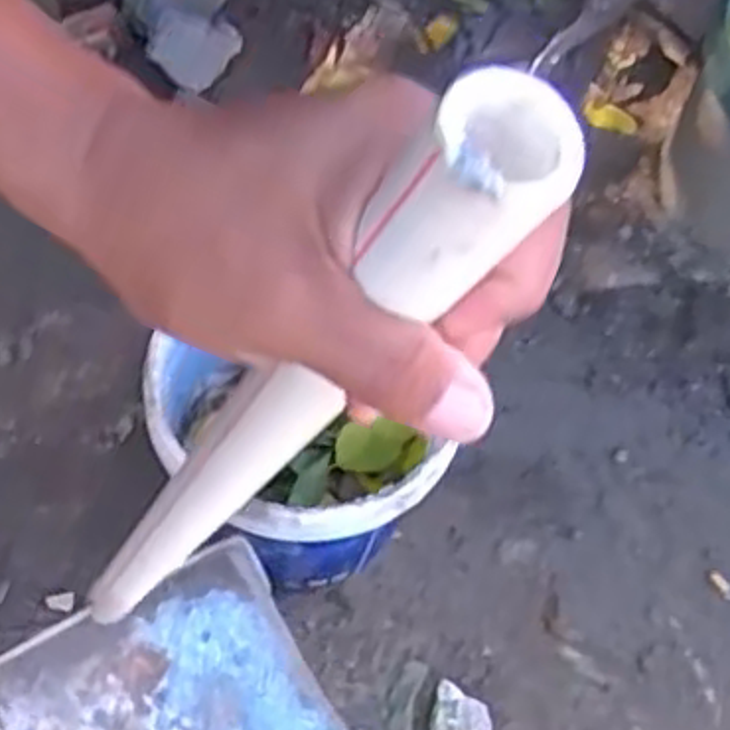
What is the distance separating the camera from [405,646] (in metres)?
1.236

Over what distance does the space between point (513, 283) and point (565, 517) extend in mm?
1075

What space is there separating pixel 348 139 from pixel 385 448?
89.6cm

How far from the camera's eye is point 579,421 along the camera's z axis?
4.509 feet

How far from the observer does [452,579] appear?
4.198 feet

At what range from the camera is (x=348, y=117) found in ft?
0.925

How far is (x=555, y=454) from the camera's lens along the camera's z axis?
135.3cm

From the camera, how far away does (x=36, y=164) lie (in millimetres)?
288

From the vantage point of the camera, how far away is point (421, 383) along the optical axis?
0.282 m

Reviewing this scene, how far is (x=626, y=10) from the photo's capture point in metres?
1.576

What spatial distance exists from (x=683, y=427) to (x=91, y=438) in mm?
706

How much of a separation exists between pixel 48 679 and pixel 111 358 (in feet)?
1.570

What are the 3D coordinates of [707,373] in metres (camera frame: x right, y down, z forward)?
(0.416, 0.012, 1.406)

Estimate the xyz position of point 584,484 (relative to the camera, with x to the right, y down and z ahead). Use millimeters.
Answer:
(257, 141, 1343)

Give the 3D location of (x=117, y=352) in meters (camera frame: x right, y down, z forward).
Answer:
(-0.294, -0.015, 1.313)

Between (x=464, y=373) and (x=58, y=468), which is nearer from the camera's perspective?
(x=464, y=373)

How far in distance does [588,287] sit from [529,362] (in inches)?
5.00

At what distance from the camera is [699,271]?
1.470 m

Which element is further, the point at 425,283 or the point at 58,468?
the point at 58,468

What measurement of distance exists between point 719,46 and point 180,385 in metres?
0.708
